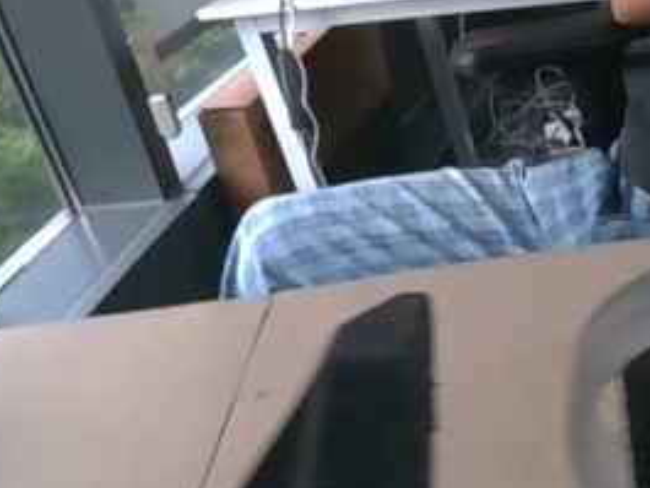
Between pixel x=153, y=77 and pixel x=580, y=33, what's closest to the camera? Pixel x=580, y=33
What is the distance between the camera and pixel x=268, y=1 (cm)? 155 cm
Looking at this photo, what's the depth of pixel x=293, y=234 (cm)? 106 cm
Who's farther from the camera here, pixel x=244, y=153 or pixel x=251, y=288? Pixel x=244, y=153
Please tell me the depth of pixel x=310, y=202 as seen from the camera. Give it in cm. 108 cm
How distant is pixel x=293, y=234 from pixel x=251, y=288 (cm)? 8 cm
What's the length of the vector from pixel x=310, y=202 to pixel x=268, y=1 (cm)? 58 cm
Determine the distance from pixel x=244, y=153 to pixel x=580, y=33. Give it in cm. 76 cm
